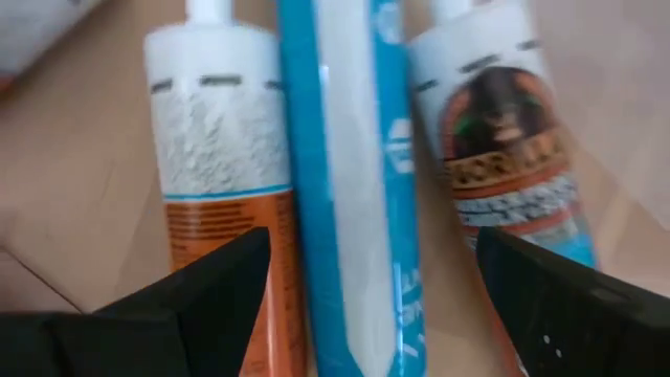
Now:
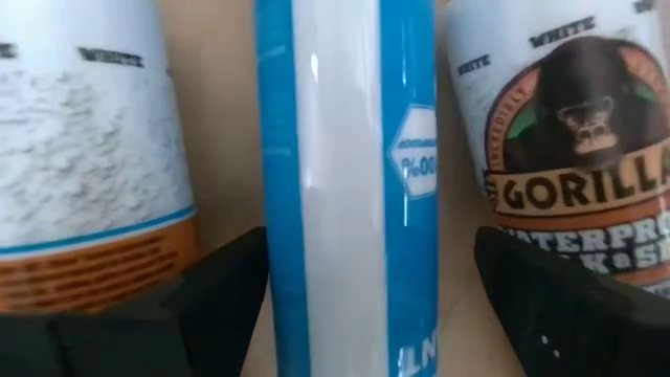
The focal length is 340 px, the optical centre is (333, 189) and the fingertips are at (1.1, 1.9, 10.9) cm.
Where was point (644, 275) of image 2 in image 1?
[548, 219]
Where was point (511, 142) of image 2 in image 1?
[456, 137]
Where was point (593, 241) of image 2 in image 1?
[513, 200]
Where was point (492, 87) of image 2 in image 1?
[440, 101]
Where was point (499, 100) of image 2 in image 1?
[446, 109]
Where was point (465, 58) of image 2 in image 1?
[421, 82]
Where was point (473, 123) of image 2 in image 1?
[431, 126]
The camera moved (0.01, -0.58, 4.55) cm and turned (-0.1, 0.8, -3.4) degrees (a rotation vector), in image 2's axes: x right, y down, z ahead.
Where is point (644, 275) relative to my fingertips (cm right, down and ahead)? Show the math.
In image 1: (548, 219)
Lens distortion: small
Corrected for the turn = (548, 219) rotated by (0.1, -0.8, 3.4) degrees = (539, 231)
Shift in x = 539 − 644 = -105 px
Pixels from centre = 539 − 333 = 206 px
Depth = (focal length × move right − pixels from centre × move ahead) / shift = (340 × 0.01 − 206 × 4.55) / (-105) = (3.4 − 937.3) / (-105) = -933.9 / (-105) = 8.9 cm
Right of the camera = (x − centre x) × depth / focal length = (644 − 333) × 8.9 / 340 = 8.1 cm
Down from the camera = (y − centre y) × depth / focal length = (275 − 189) × 8.9 / 340 = 2.3 cm
Offset = (right, down, depth) − fingertips = (8.1, 2.3, 8.9) − (1.1, 1.9, 10.9) = (7.0, 0.4, -2.0) cm
Between the fingers? no
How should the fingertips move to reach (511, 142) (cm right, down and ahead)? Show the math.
In image 1: (456, 137)
Lens distortion: small
Corrected for the turn = (456, 137) rotated by (0.1, -0.8, 3.4) degrees = (454, 144)
Shift in x = 454 − 511 = -57 px
Pixels from centre = 454 − 333 = 121 px
Depth = (focal length × move right − pixels from centre × move ahead) / shift = (340 × 0.01 − 121 × 4.55) / (-57) = (3.4 − 550.55) / (-57) = -547.15 / (-57) = 9.6 cm
Right of the camera = (x − centre x) × depth / focal length = (511 − 333) × 9.6 / 340 = 5.0 cm
Down from the camera = (y − centre y) × depth / focal length = (142 − 189) × 9.6 / 340 = -1.3 cm
Offset = (right, down, depth) − fingertips = (5.0, -1.3, 9.6) − (1.1, 1.9, 10.9) = (3.9, -3.2, -1.3) cm
Between the fingers? no
